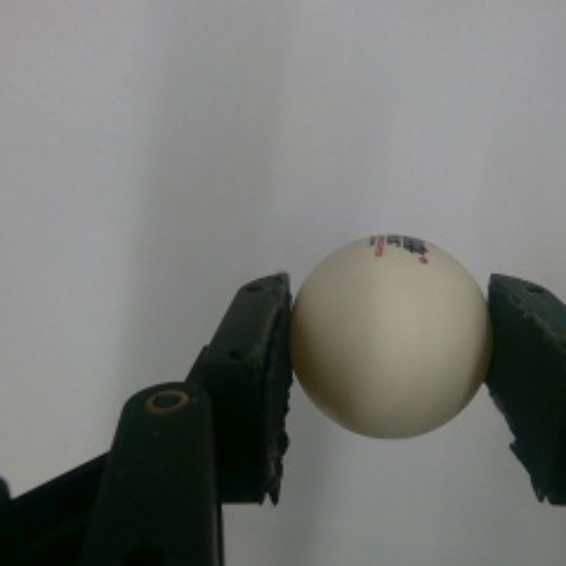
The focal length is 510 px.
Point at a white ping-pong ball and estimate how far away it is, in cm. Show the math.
Location: (390, 340)
Endpoints: (391, 234), (391, 437)
Size in pixels = 437 - 234 = 203 px
True size ~ 3.3 cm
Distance = focal length * true size / size in pixels = 510 * 3.3 / 203 = 8.3 cm
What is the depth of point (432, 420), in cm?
8.2
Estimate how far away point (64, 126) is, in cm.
25.9
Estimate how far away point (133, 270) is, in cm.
25.2
